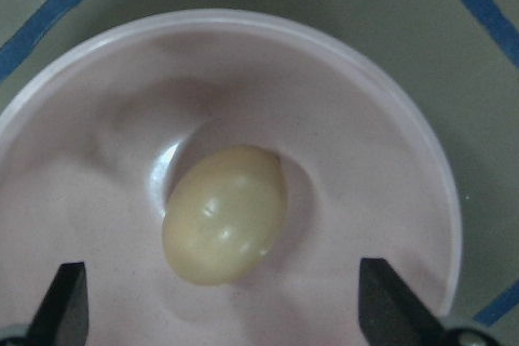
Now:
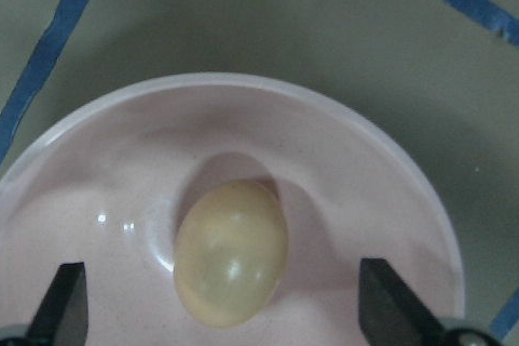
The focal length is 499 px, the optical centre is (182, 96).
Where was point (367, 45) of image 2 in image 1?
[402, 51]
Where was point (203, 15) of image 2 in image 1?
out of view
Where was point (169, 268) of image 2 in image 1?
[154, 217]
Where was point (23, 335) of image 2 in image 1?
on the gripper
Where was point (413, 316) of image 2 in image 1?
on the gripper
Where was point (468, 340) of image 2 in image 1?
on the gripper
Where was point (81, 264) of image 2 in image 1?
on the gripper
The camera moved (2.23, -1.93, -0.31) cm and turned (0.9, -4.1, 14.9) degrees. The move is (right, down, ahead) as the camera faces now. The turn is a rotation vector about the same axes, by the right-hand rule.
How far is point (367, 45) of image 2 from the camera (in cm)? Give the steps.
Match in image 1: (402, 51)
Lens distortion: small
Corrected for the turn = (402, 51) rotated by (-0.9, 4.1, -14.9) degrees = (426, -4)
Shift in x = 426 - 367 = 59 px
Pixels from centre = 426 - 182 = 244 px
Depth = (focal length × move right - pixels from centre × move ahead) / shift = (499 × 2.23 - 244 × (-0.31)) / 59 = (1112.77 - (-75.64)) / 59 = 1188.41 / 59 = 20.1 cm
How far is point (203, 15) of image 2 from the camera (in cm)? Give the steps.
Match in image 1: out of view, so can't triangulate
Depth by eye ≈ 19.8 cm
